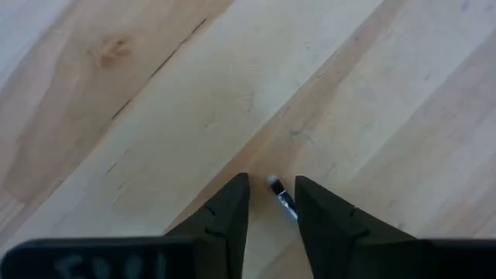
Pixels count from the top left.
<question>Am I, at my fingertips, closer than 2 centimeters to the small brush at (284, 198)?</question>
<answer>yes</answer>
